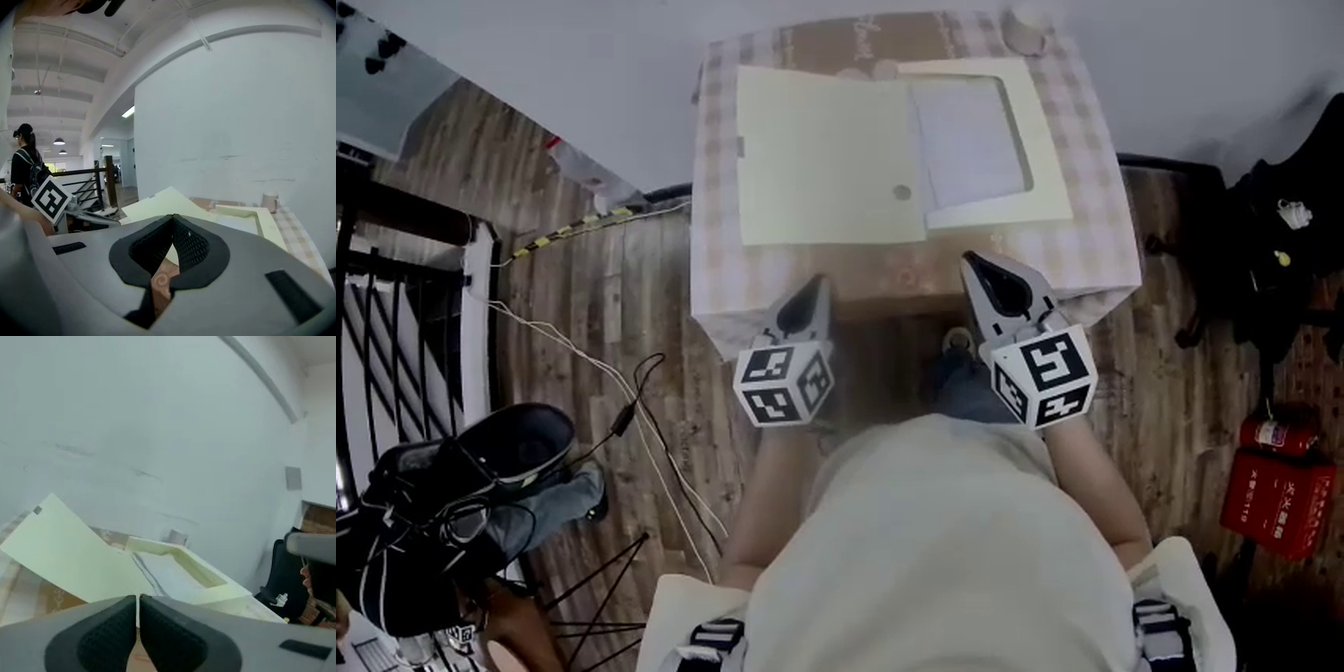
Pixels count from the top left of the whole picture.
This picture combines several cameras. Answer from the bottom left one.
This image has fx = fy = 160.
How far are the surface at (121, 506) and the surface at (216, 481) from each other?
21.7 inches
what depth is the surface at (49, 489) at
19.8 inches
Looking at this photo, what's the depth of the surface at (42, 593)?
7.1 inches
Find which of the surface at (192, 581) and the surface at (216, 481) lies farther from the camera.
the surface at (216, 481)
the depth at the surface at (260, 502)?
46.9 inches
